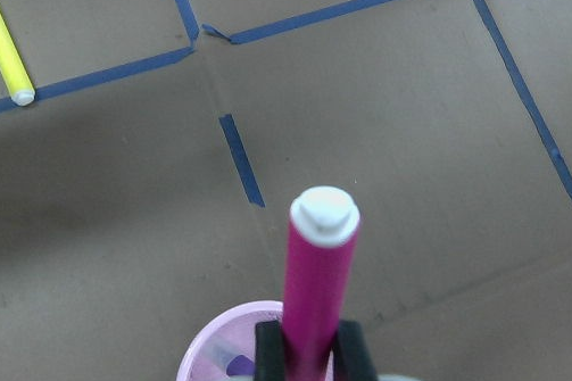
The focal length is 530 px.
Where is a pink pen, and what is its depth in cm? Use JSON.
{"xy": [323, 215], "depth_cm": 11.0}
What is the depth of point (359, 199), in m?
0.390
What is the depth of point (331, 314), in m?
0.131
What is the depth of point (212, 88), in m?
0.398
